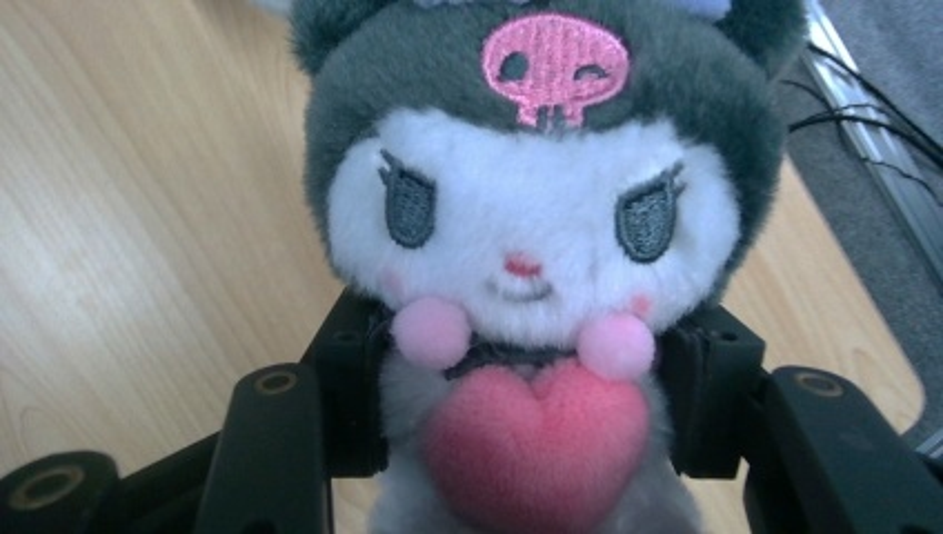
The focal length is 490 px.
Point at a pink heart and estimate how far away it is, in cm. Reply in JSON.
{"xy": [537, 443], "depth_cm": 6.6}
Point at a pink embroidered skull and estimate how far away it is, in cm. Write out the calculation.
Position in the image: (552, 61)
Edges: (483, 70), (628, 70)
Apparent span = 628 - 483 = 145 px
Physical span ≈ 1.9 cm
Distance = focal length · physical span / apparent span = 490 · 1.9 / 145 = 6.4 cm
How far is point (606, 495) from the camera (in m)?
0.07
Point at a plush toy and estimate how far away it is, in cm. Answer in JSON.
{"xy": [523, 234], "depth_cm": 6.8}
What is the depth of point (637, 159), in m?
0.07
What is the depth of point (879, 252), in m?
1.03
